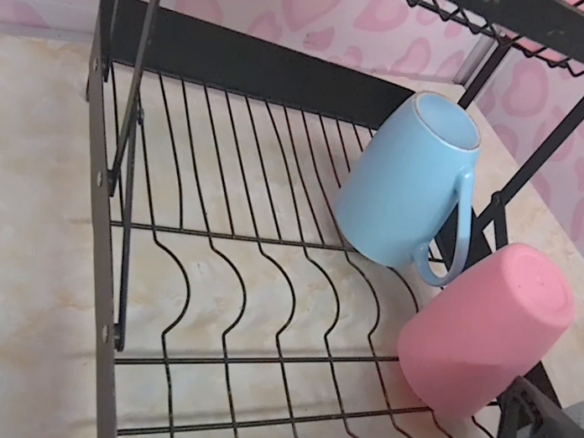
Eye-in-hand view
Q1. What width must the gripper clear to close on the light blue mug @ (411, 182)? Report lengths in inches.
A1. 3.4 inches

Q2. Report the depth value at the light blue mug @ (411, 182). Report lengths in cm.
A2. 39.2 centimeters

